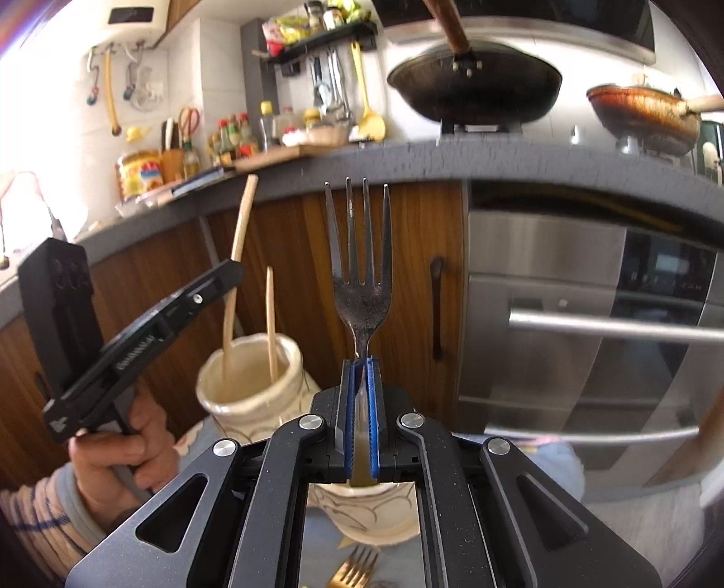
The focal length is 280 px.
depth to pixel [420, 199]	30 centimeters
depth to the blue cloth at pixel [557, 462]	20 centimeters
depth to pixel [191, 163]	70 centimeters
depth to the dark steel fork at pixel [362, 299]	13 centimeters
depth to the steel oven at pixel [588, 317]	23 centimeters
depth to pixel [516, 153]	21 centimeters
